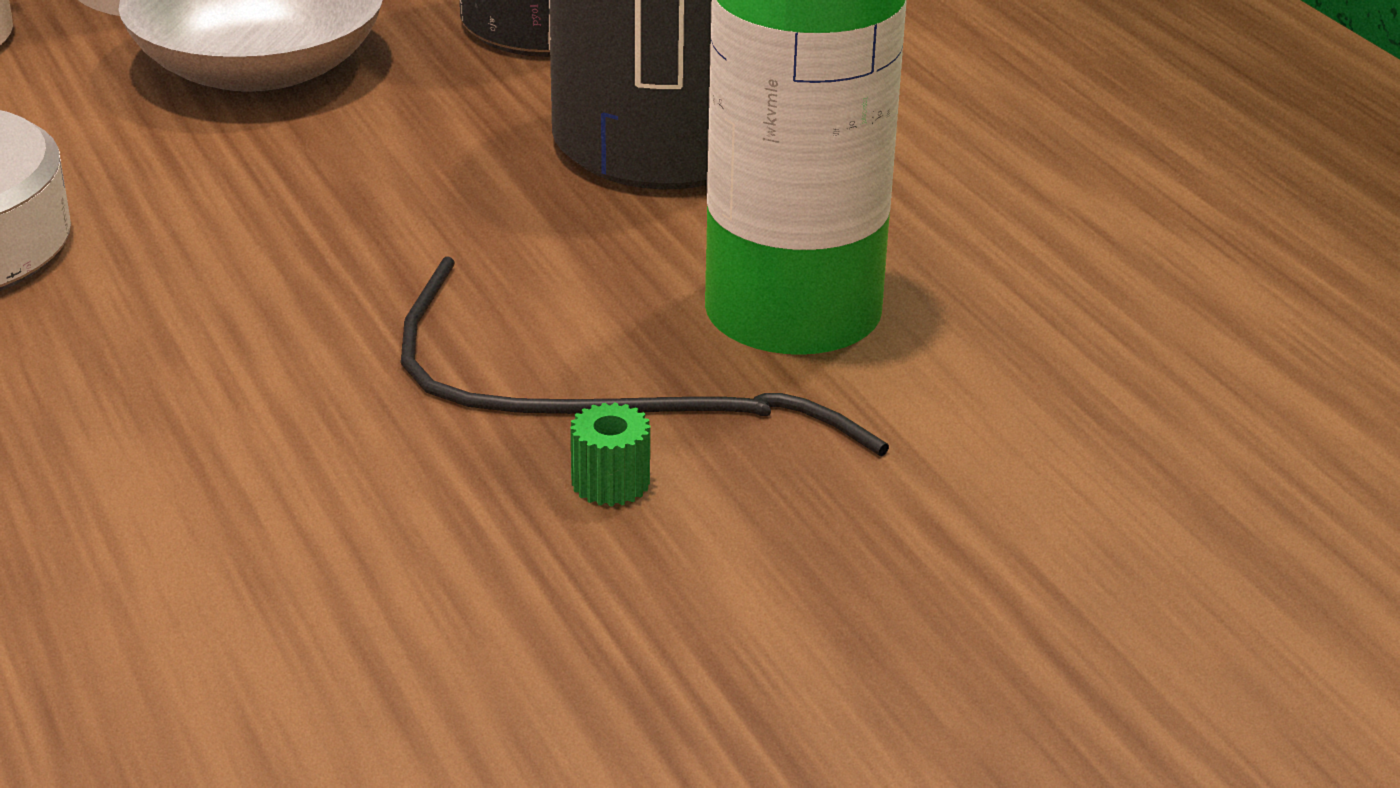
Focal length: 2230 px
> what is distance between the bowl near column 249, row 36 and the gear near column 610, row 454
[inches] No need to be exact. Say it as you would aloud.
Thirteen inches.
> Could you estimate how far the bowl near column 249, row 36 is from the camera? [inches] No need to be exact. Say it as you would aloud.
Thirty-six inches.
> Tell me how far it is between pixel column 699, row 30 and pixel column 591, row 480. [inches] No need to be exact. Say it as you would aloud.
Eight inches.
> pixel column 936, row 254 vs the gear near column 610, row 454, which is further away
Pixel column 936, row 254.
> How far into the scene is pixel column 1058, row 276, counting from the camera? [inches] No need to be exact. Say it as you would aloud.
Thirty inches.
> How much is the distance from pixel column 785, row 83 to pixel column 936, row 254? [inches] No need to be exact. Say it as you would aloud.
Five inches.
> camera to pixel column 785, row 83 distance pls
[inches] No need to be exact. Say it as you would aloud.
Twenty-seven inches.
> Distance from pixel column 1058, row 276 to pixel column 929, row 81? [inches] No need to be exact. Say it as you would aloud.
Six inches.
